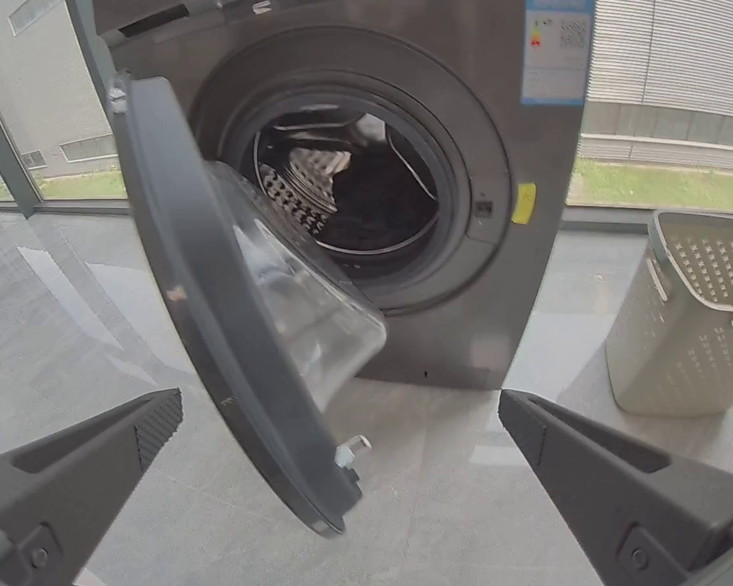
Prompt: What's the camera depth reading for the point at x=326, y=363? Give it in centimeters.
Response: 27.2 cm

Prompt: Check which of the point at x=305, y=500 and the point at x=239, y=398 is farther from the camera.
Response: the point at x=305, y=500

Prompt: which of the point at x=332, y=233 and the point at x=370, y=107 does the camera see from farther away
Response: the point at x=332, y=233

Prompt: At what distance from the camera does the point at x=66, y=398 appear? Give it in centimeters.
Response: 75.3 cm

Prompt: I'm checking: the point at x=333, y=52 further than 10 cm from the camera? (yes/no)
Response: yes

